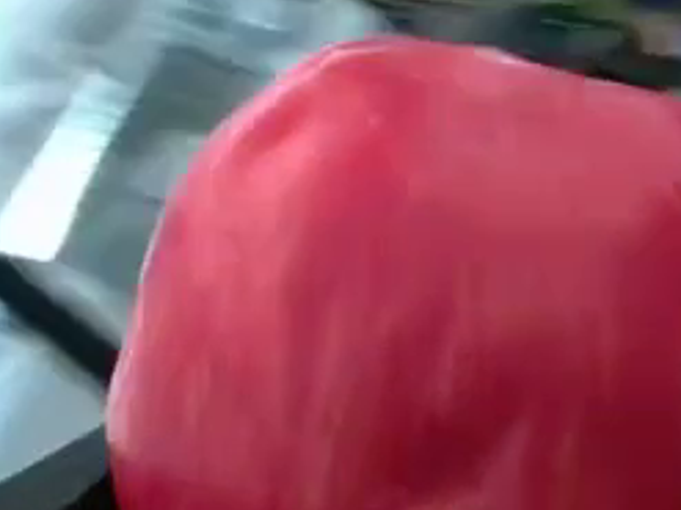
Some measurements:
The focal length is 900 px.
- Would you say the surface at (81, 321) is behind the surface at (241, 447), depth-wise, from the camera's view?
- yep
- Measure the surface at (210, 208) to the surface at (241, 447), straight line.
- 2.1 centimeters
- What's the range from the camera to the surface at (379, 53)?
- 8.3 centimeters
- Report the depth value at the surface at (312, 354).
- 7.0 centimeters
